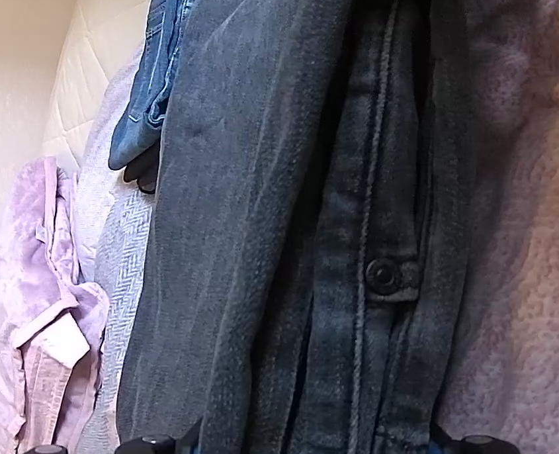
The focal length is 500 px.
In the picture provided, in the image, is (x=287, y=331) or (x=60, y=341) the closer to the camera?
(x=287, y=331)

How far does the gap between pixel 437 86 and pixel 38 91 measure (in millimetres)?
988

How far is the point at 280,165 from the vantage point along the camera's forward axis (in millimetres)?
105

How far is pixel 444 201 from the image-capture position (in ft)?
0.346

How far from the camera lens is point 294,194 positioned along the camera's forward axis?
10.5cm

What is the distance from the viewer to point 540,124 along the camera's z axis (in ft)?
0.381

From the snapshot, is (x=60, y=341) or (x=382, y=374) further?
(x=60, y=341)

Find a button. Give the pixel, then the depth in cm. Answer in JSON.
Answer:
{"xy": [382, 274], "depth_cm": 10.3}

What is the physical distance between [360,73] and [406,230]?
38 millimetres

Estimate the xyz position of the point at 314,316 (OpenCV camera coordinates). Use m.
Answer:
(0.007, 0.019, 0.103)

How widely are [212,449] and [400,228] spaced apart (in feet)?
0.204

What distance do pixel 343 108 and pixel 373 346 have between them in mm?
53

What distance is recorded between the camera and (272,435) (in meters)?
0.101

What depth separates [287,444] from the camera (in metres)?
0.100

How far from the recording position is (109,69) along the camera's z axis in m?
0.868

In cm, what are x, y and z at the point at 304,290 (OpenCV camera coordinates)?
(0.5, 1.4, 10.6)

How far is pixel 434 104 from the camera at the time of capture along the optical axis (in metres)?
0.110
